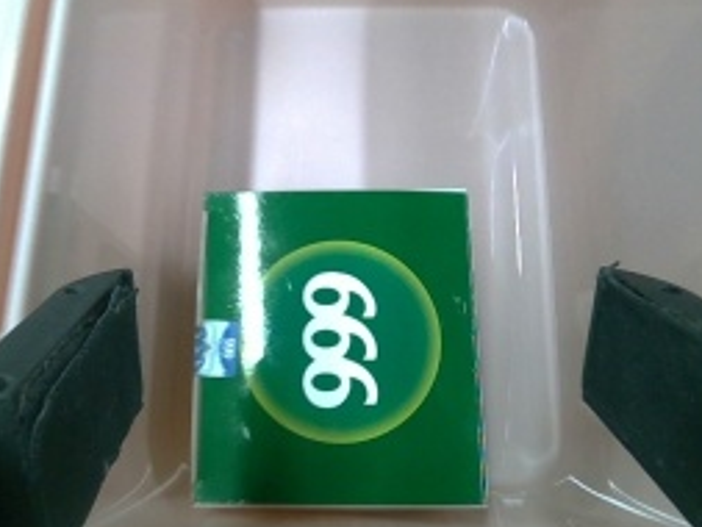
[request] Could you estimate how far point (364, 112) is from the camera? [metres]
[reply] 0.264 m.
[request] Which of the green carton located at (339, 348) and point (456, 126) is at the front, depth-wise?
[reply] The green carton located at (339, 348).
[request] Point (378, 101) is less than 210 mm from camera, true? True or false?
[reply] False.
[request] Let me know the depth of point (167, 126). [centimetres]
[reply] 19.8 cm.
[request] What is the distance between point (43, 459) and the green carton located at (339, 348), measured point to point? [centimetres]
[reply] 10.0 cm.
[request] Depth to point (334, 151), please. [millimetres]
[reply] 260 mm.
